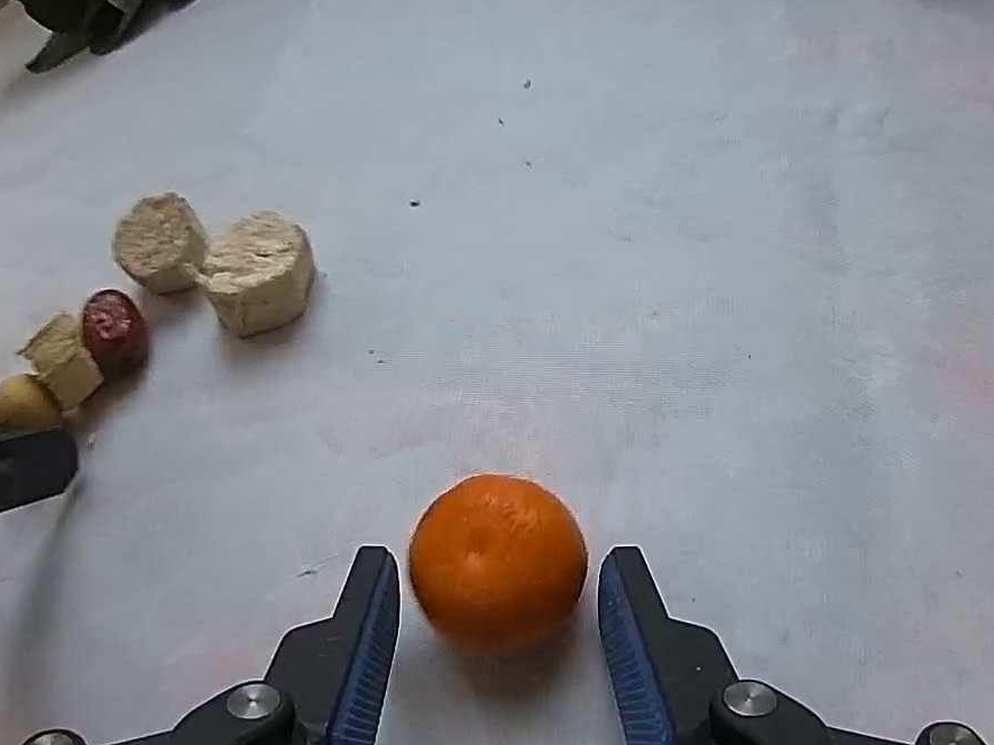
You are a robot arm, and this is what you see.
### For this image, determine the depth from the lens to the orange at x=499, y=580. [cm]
10.9 centimeters.

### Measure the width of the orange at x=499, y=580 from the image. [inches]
1.2 inches.

